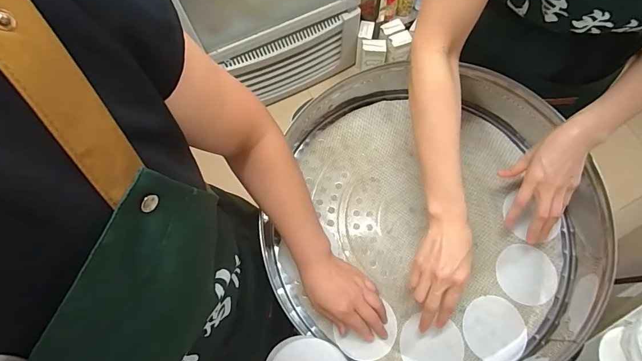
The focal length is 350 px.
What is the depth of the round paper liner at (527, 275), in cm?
57.5
